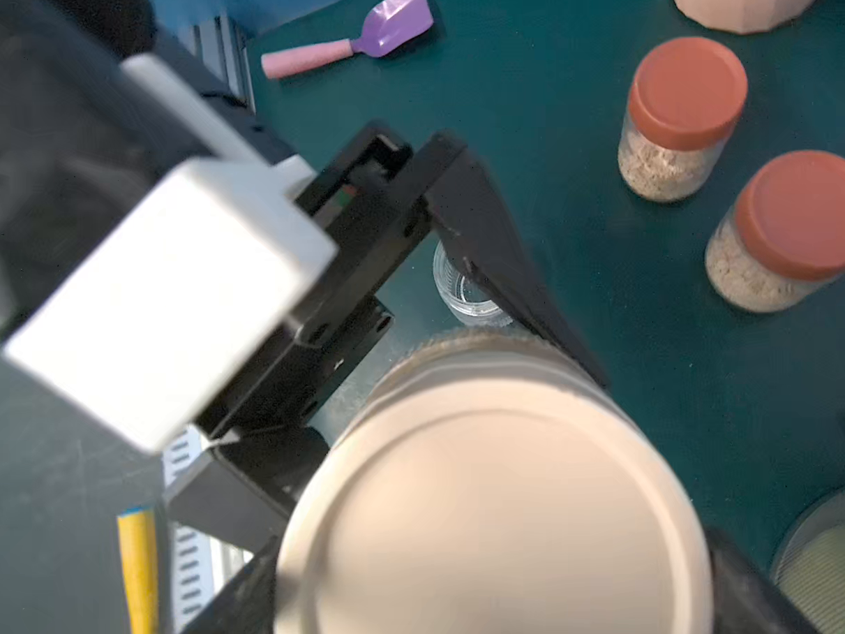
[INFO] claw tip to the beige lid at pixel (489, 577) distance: 1.2 centimeters.
